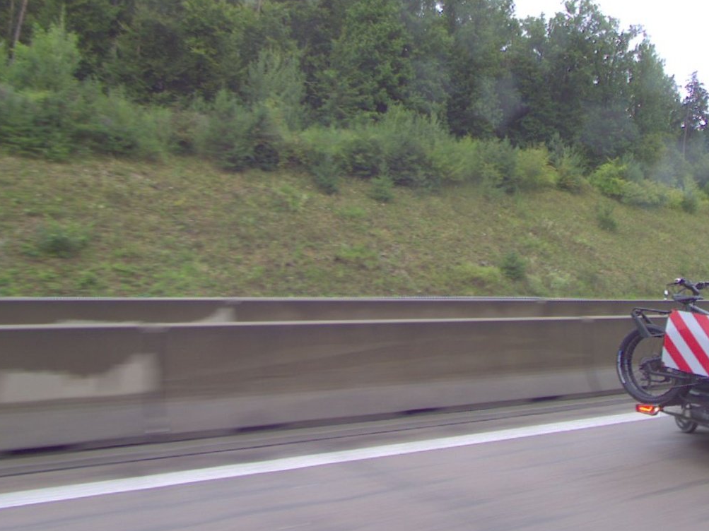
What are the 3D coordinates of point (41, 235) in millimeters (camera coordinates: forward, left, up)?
(28136, 12918, 1199)

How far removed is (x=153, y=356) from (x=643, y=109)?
4496 millimetres

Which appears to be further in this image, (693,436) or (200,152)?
(200,152)

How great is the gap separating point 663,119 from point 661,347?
1499 mm

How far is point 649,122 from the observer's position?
481 centimetres

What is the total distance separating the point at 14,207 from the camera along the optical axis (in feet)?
96.9

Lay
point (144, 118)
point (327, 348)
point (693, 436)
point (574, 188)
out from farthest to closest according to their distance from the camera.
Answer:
1. point (574, 188)
2. point (144, 118)
3. point (327, 348)
4. point (693, 436)

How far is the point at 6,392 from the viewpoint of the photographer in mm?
5673

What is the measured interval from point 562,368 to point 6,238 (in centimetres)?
2749

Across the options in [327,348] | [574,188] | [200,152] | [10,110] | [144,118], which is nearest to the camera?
[327,348]

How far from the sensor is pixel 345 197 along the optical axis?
4213 cm

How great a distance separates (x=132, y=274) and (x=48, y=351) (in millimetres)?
24182

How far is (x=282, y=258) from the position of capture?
3396 cm

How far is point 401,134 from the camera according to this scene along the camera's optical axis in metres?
48.3

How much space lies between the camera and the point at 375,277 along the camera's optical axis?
3601cm

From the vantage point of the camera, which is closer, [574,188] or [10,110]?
[10,110]

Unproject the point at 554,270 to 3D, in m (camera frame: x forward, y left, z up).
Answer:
(43.72, -12.32, -0.28)

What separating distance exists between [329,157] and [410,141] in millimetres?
8289

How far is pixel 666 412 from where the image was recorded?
479 cm

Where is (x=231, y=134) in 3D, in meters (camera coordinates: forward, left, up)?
(39.78, 7.11, 7.25)

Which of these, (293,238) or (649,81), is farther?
(293,238)

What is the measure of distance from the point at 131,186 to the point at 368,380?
29.4 m

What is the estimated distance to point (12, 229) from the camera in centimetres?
2821
